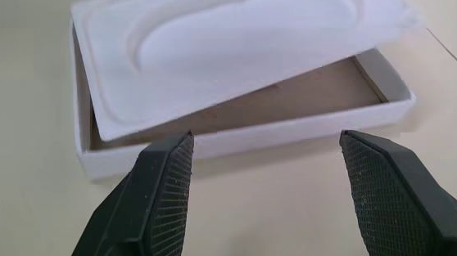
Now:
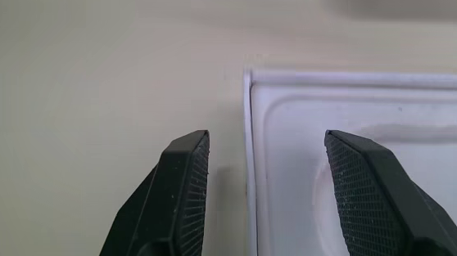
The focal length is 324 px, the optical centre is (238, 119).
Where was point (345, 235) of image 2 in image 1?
on the gripper
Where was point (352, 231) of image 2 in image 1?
on the gripper
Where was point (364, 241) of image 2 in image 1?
on the gripper
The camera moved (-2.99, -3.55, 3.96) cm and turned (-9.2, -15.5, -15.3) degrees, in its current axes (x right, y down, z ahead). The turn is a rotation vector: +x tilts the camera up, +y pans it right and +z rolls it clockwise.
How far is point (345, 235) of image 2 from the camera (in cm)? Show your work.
In image 1: it moves with the camera, so can't triangulate
Depth by eye ≈ 8.2 cm
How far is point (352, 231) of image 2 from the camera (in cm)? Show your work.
In image 1: it moves with the camera, so can't triangulate
Depth by eye ≈ 7.8 cm
